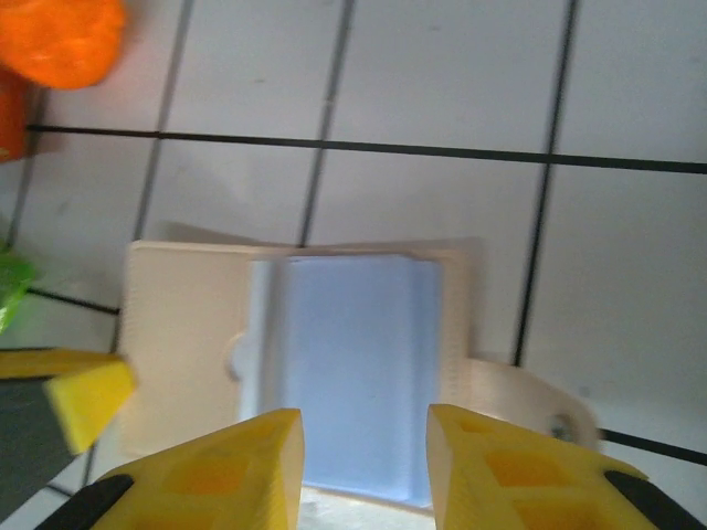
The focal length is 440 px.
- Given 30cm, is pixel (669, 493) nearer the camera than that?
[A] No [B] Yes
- [B] Yes
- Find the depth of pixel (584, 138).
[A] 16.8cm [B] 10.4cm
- [A] 16.8cm
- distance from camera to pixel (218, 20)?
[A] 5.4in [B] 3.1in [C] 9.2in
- [C] 9.2in
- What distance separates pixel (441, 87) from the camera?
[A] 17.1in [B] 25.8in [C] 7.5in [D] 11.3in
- [C] 7.5in
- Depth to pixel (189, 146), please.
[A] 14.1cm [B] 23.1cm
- [B] 23.1cm
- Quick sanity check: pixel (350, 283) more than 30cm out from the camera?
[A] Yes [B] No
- [B] No
